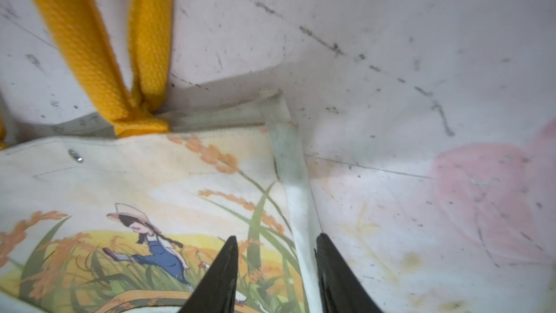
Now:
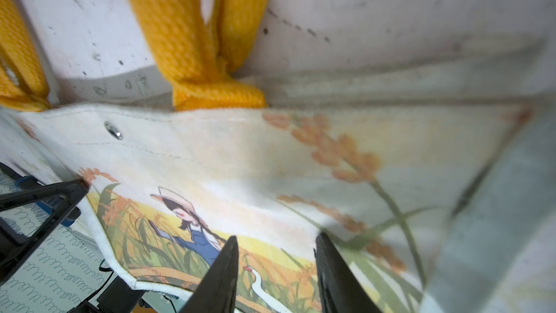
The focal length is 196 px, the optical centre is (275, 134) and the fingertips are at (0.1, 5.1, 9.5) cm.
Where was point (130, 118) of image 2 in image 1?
[88, 145]
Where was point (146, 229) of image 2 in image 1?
[101, 261]
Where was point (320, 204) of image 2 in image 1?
[224, 193]
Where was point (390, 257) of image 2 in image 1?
[275, 223]
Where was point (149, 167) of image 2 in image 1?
[106, 184]
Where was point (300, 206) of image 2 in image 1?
[214, 197]
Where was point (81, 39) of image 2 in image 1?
[41, 91]
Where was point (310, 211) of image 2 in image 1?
[221, 200]
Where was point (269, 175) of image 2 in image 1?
[185, 176]
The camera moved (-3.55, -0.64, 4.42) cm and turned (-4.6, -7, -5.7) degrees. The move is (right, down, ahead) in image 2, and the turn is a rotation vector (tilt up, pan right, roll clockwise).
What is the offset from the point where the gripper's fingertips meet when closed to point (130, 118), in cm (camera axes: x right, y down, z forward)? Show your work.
Match in image 1: (88, 145)
Lens distortion: small
With the camera's turn undone = (88, 145) rotated by (4.6, 7, 5.7) degrees = (129, 113)
Shift in y = 113 − 118 = -5 px, too small to triangulate
Depth ≈ 9.1 cm
Right of the camera = (x − centre x) × depth / focal length = (130 − 275) × 9.1 / 196 = -6.7 cm
Down from the camera = (y − centre y) × depth / focal length = (118 − 134) × 9.1 / 196 = -0.7 cm
Offset = (right, down, depth) − fingertips = (-6.7, -0.7, 9.1) − (0.1, 5.1, 9.5) = (-6.8, -5.8, -0.4) cm
Between the fingers? no
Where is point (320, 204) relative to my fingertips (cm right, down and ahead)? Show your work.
Match in image 1: (224, 193)
Lens distortion: small
With the camera's turn undone = (224, 193) rotated by (4.6, 7, 5.7) degrees = (245, 171)
Shift in x = 245 − 320 = -75 px
Pixels from centre = 245 − 275 = -30 px
Depth = (focal length × move right − pixels from centre × move ahead) / shift = (196 × (-3.55) − (-30) × 4.42) / (-75) = (-695.8 − (-132.6)) / (-75) = -563.2 / (-75) = 7.5 cm
Right of the camera ≈ 1.8 cm
Down from the camera ≈ 2.5 cm
Offset = (right, down, depth) − fingertips = (1.8, 2.5, 7.5) − (0.1, 5.1, 9.5) = (1.7, -2.6, -2.0) cm
Between the fingers? no
